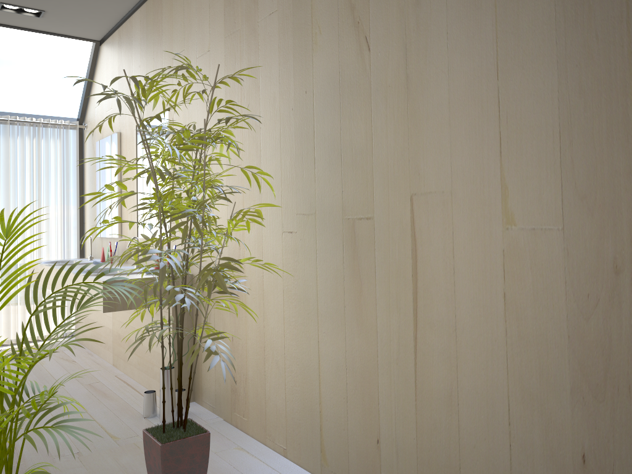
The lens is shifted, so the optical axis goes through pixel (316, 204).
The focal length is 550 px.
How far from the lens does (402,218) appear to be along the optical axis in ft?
6.29

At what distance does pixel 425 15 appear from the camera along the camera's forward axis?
1.83m

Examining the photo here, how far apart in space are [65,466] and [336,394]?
1.31 metres

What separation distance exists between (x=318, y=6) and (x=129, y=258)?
4.22 ft

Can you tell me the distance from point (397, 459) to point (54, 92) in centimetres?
1489

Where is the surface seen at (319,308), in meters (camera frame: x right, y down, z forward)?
(0.01, 0.44, 2.31)

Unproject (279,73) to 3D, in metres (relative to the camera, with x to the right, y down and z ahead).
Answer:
(-0.17, -0.61, 2.56)

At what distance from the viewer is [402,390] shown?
192cm

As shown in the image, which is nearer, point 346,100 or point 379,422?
point 379,422

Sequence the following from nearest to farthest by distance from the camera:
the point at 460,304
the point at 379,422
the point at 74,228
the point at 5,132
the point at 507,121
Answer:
the point at 507,121, the point at 460,304, the point at 379,422, the point at 5,132, the point at 74,228

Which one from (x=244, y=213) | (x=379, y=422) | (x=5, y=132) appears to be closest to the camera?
(x=379, y=422)

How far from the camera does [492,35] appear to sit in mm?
1620

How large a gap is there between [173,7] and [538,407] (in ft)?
10.5

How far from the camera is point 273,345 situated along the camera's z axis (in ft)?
8.54

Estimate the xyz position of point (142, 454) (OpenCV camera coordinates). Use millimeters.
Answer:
(-819, 1180, 2575)

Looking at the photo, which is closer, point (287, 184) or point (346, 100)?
point (346, 100)

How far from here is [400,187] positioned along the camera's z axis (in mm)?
1926

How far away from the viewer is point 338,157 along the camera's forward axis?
7.23 ft

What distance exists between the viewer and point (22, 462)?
8.25ft

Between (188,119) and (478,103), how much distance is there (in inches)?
85.6

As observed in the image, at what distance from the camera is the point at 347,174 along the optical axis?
7.08ft

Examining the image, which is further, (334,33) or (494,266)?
(334,33)

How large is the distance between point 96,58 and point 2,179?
4.57ft
